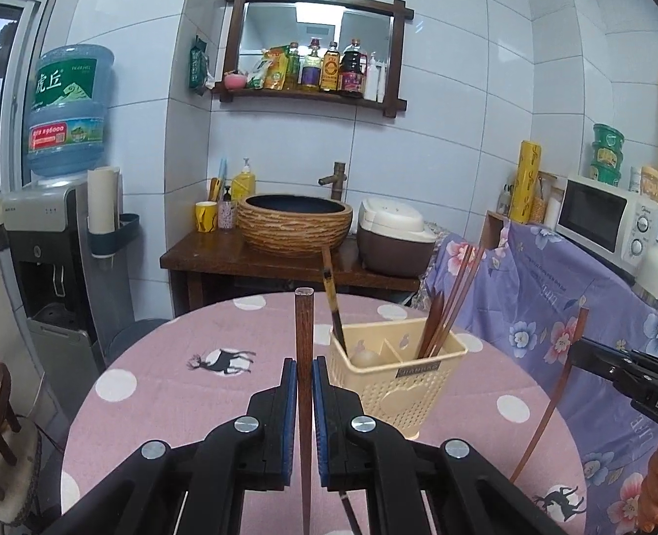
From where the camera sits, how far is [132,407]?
0.32 meters

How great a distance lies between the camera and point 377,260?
2.805ft

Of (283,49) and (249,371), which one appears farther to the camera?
(283,49)

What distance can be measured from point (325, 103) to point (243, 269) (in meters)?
0.76

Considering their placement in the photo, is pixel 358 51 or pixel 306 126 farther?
pixel 306 126

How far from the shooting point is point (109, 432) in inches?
10.37

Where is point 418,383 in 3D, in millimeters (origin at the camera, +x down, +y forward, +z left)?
(119, 287, -95)

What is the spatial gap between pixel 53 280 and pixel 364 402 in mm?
883

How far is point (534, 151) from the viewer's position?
0.98 m

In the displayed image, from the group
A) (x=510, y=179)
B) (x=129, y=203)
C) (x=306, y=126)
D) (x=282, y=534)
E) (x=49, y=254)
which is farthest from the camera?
(x=510, y=179)

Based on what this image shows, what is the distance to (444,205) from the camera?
50.68 inches

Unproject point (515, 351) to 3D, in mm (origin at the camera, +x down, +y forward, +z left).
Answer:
(280, 883, -662)

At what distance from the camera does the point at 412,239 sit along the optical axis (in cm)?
80.6

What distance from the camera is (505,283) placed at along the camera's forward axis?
2.994ft

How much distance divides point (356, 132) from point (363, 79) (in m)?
0.23

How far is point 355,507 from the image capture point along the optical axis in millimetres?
249

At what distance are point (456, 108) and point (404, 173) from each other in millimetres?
404

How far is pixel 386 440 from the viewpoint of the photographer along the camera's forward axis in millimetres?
65

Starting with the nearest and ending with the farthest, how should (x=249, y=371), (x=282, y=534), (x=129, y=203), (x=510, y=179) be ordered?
(x=282, y=534)
(x=249, y=371)
(x=129, y=203)
(x=510, y=179)

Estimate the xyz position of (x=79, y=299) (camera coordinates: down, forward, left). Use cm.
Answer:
(7.4, 61.1, 67.6)

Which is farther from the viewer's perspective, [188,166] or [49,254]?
[188,166]

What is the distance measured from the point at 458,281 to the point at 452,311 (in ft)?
0.13

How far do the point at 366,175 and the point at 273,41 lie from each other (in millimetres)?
713
